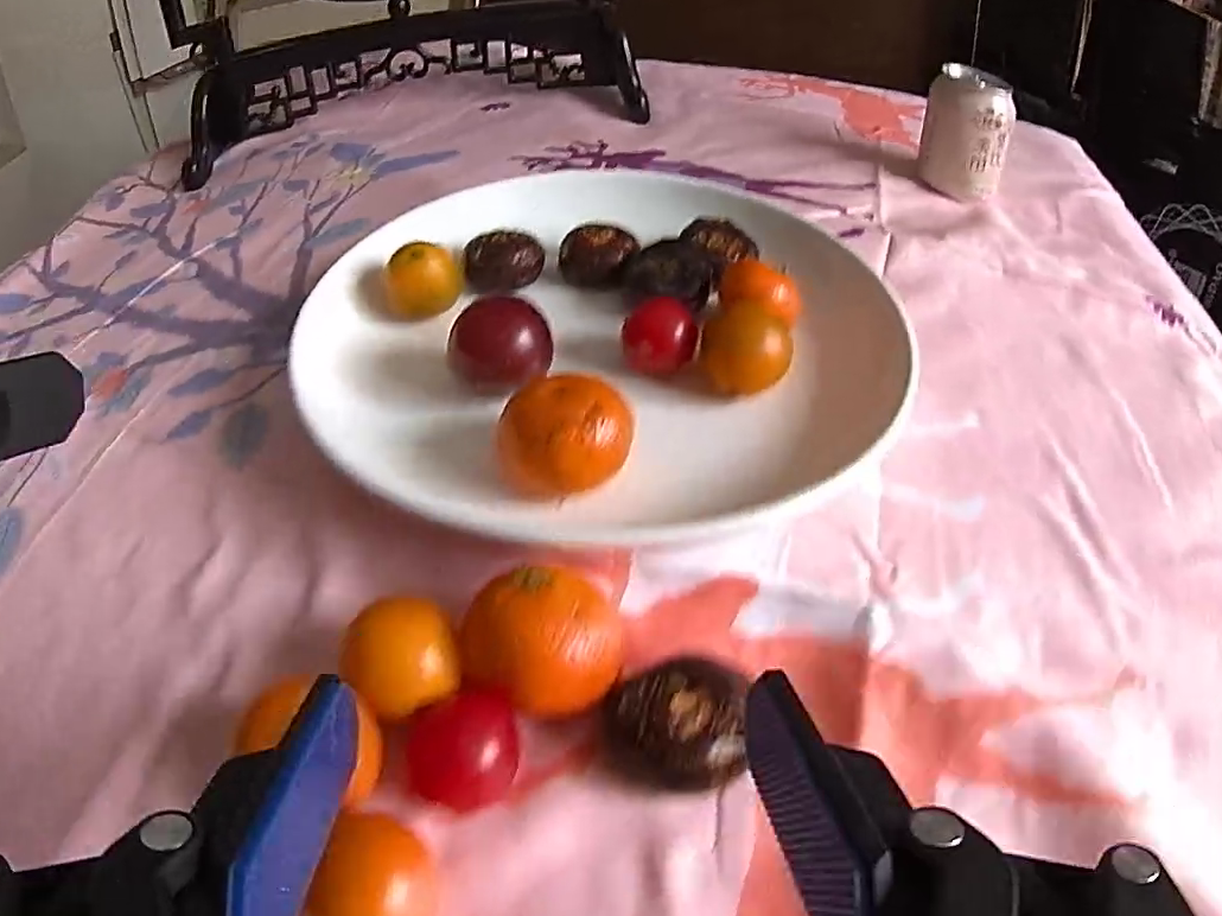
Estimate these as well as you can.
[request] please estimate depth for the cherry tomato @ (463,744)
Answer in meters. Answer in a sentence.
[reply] The depth of the cherry tomato @ (463,744) is 0.177 meters.
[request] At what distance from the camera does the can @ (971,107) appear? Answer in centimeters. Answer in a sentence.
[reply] The range from the camera to the can @ (971,107) is 37.5 centimeters.
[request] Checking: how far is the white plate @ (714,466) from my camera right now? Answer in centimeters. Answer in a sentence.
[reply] In camera coordinates, the white plate @ (714,466) has a depth of 25.9 centimeters.
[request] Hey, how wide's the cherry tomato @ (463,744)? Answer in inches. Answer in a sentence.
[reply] To grasp the cherry tomato @ (463,744), the gripper must open about 1.2 inches.
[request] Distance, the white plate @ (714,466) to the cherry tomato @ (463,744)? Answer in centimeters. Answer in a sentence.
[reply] The white plate @ (714,466) and the cherry tomato @ (463,744) are 13.7 centimeters apart.
